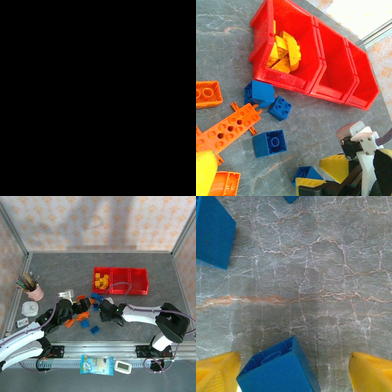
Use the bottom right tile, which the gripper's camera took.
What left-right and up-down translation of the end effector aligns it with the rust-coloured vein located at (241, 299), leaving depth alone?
left: 1.4 in; up: 0.9 in
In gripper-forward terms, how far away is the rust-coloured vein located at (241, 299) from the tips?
1.2 in
